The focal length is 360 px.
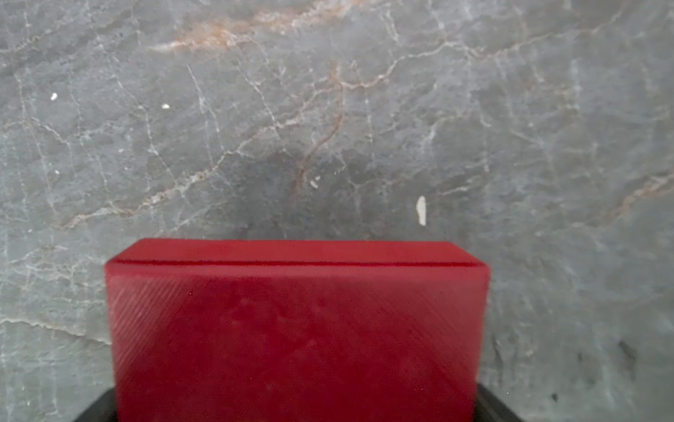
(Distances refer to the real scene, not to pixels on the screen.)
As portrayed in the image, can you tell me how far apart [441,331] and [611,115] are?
0.309ft

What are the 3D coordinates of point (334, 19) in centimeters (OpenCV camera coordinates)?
(-0.2, -6.4, 12.7)

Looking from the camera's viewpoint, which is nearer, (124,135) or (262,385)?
(262,385)

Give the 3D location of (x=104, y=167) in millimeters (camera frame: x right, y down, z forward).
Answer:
(-87, -15, 125)

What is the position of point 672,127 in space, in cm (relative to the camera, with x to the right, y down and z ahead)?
(10.3, -2.5, 12.4)

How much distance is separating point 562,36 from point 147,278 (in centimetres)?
14.2

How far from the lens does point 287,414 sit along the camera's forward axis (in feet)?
0.259

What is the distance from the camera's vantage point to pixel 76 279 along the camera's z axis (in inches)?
4.81

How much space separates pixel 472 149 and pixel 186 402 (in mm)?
107

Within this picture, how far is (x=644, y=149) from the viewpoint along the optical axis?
124 millimetres

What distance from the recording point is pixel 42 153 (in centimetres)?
12.5

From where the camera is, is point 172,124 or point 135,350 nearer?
point 135,350

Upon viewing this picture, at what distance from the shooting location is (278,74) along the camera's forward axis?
12.6 cm

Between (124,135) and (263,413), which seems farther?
(124,135)

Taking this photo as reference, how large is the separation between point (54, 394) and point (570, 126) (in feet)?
0.644

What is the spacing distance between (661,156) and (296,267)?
0.122 metres

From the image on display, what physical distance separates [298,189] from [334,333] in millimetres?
58

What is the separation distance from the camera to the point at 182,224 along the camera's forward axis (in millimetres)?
123

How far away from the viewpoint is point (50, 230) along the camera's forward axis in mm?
123

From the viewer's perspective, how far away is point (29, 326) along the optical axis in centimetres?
12.1

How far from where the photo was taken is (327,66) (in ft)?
0.414
